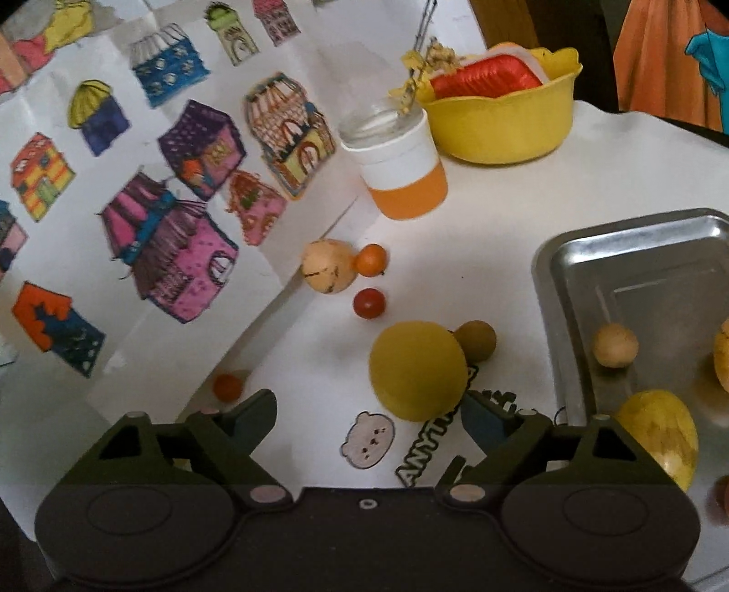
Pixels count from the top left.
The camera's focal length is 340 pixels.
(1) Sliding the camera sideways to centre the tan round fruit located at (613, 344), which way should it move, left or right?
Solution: right
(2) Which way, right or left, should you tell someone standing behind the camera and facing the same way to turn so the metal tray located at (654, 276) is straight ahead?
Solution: right
